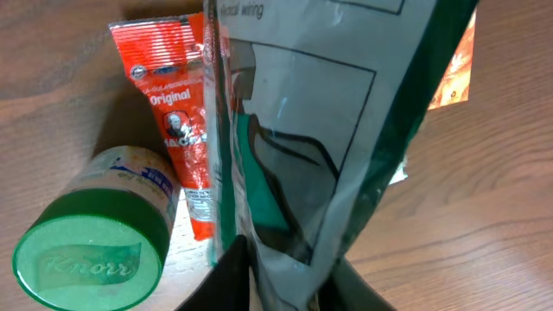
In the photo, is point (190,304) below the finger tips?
yes

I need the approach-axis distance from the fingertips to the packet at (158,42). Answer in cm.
10

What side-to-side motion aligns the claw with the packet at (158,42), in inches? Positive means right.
-3

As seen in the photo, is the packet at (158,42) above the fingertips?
yes

